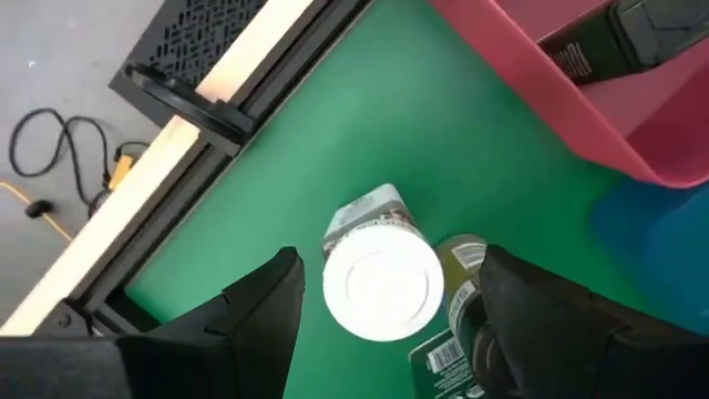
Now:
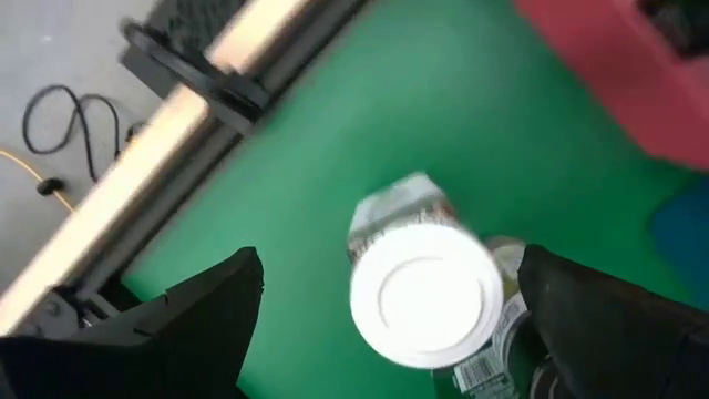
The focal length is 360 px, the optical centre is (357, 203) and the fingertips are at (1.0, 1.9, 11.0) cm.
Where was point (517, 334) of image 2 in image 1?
[465, 312]
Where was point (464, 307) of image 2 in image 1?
[413, 290]
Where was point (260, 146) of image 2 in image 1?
[247, 166]
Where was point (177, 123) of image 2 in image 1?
[173, 150]
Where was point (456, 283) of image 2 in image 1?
[407, 271]
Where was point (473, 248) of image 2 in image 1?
[420, 243]
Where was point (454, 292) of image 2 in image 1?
[405, 278]
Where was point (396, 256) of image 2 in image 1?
[358, 252]
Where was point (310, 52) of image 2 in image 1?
[290, 82]
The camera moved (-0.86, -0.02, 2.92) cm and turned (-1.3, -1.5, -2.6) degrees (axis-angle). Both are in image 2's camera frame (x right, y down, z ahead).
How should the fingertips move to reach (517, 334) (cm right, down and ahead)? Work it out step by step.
In image 1: (465, 312)
Lens distortion: small
Corrected for the turn = (465, 312) rotated by (1.3, 1.5, 2.6) degrees = (470, 309)
Parallax in x = 470 − 517 = -47 px
Pixels from centre = 470 − 357 = 113 px
Depth = (focal length × move right − pixels from centre × move ahead) / parallax = (360 × (-0.86) − 113 × 2.92) / (-47) = (-309.6 − 329.96) / (-47) = -639.56 / (-47) = 13.6 cm
Right of the camera = (x − centre x) × depth / focal length = (517 − 357) × 13.6 / 360 = 6.0 cm
Down from the camera = (y − centre y) × depth / focal length = (334 − 203) × 13.6 / 360 = 4.9 cm
From the fingertips = (right, down, depth) − fingertips = (6.0, 4.9, 13.6) − (1.0, 1.9, 11.0) = (5.0, 3.0, 2.6) cm
Is that point where the fingertips would close? no
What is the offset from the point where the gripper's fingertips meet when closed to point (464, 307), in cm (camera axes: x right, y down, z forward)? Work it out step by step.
In image 1: (413, 290)
Lens distortion: small
Corrected for the turn = (413, 290) rotated by (1.3, 1.5, 2.6) degrees = (419, 284)
Parallax in x = 419 − 464 = -45 px
Pixels from centre = 419 − 357 = 62 px
Depth = (focal length × move right − pixels from centre × move ahead) / parallax = (360 × (-0.86) − 62 × 2.92) / (-45) = (-309.6 − 181.04) / (-45) = -490.64 / (-45) = 10.9 cm
Right of the camera = (x − centre x) × depth / focal length = (464 − 357) × 10.9 / 360 = 3.2 cm
Down from the camera = (y − centre y) × depth / focal length = (307 − 203) × 10.9 / 360 = 3.1 cm
From the fingertips = (right, down, depth) − fingertips = (3.2, 3.1, 10.9) − (1.0, 1.9, 11.0) = (2.2, 1.2, -0.1) cm
Is that point where the fingertips would close? maybe
